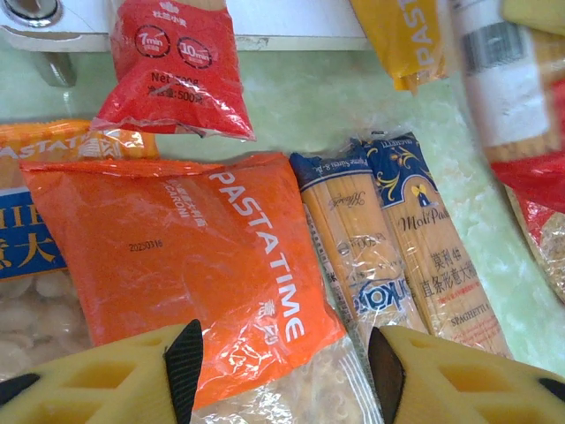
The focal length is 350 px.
In the left-right direction, the orange plastic bag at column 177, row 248 is displaced from the claw by 5.7 cm to the left.
Measured along the approach axis, the fingertips are short of the orange plastic bag by 7.9 cm.
